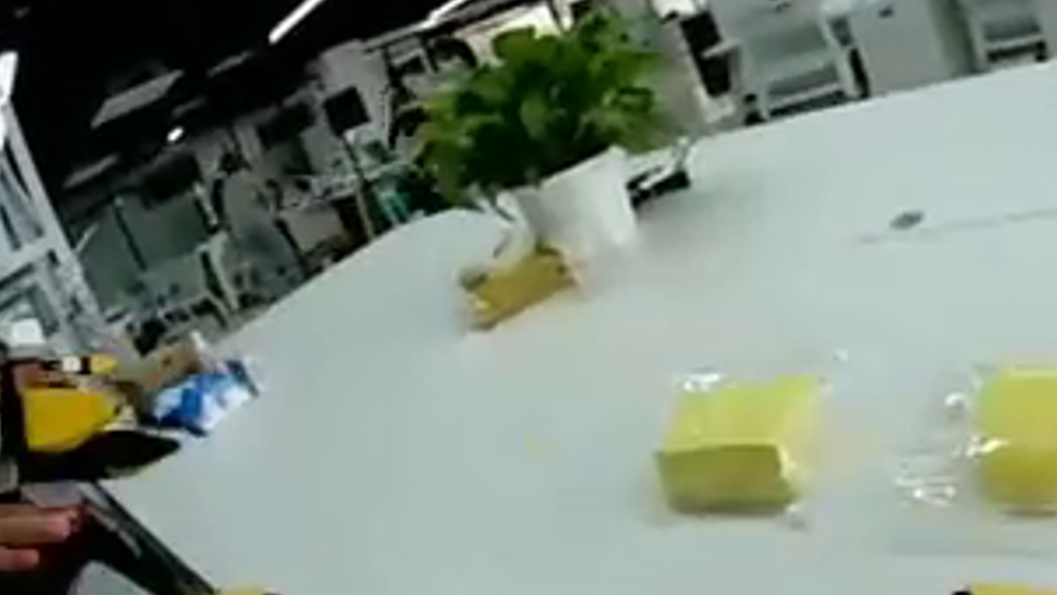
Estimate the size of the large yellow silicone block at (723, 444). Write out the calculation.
Real size ≈ 8.8 cm
Endpoints: (663, 444), (810, 444)
Apparent size = 810 - 663 = 147 px
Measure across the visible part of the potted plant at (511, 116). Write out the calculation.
Real size ≈ 26.6 cm
Endpoints: (438, 96), (634, 150)
Apparent size = √((634 - 438)² + (150 - 96)²) = 203 px
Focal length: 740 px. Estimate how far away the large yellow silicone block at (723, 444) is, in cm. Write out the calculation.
Distance = focal length · real size / apparent size = 740 · 8.8 / 147 = 44.3 cm
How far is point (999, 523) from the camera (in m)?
0.31
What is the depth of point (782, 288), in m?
0.68
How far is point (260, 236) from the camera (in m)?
5.69
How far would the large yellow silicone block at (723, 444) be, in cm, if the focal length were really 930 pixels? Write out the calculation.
Distance = focal length · real size / apparent size = 930 · 8.8 / 147 = 55.7 cm
